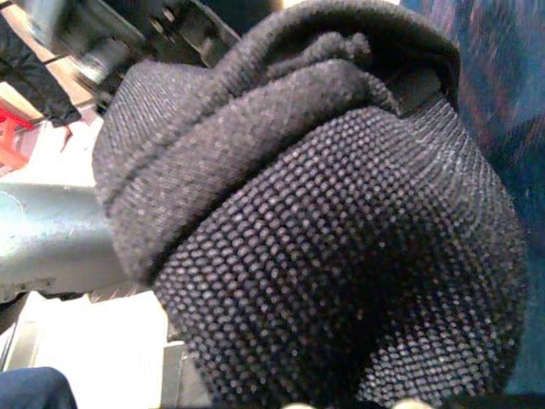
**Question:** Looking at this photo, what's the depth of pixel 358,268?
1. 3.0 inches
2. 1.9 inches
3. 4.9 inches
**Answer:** 1

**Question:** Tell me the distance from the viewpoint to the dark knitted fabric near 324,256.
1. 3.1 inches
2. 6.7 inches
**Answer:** 1

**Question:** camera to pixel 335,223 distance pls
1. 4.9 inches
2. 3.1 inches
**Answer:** 2

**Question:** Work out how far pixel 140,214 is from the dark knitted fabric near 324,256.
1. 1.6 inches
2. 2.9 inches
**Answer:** 1

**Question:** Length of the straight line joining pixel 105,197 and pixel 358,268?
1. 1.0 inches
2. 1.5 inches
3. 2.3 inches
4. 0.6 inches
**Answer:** 3

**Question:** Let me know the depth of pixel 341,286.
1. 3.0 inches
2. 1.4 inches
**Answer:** 1

